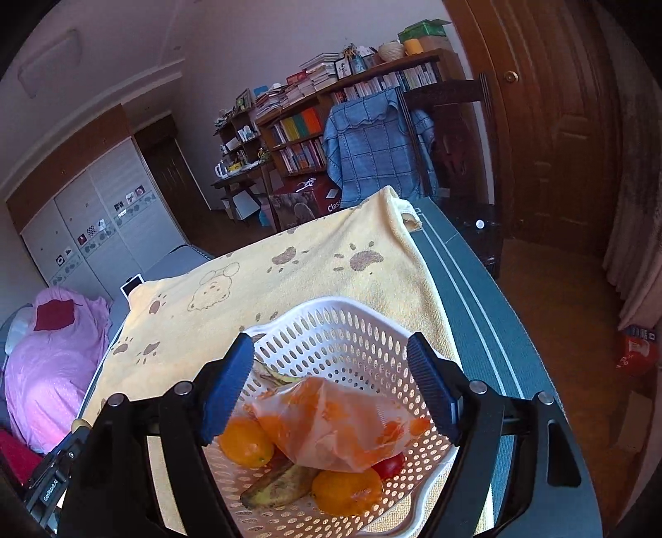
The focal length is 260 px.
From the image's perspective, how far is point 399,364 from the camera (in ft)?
0.560

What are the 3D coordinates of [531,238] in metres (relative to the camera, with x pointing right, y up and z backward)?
(1.187, 0.194, -1.133)

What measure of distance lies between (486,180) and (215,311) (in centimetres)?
141.1

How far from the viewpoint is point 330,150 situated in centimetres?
129.6

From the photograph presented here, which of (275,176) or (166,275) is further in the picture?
(275,176)

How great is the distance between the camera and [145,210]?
2930mm

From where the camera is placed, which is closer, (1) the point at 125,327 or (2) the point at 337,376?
(2) the point at 337,376

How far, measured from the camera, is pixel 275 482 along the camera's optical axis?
11.8cm

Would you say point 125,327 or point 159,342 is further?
point 125,327

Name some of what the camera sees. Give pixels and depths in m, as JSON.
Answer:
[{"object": "white basket", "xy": [352, 326], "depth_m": 0.202}, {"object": "bagged oranges", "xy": [331, 426], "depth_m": 0.116}]

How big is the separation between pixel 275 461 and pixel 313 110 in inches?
73.18

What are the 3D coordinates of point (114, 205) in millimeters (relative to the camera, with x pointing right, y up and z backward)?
(-3046, 944, -2585)

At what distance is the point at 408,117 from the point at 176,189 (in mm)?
5158

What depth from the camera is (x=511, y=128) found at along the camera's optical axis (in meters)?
0.872

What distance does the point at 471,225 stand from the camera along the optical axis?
83.6 cm

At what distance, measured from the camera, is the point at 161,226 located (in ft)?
10.326

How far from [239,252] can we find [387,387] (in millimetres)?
394

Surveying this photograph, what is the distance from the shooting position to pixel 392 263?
32.0 centimetres
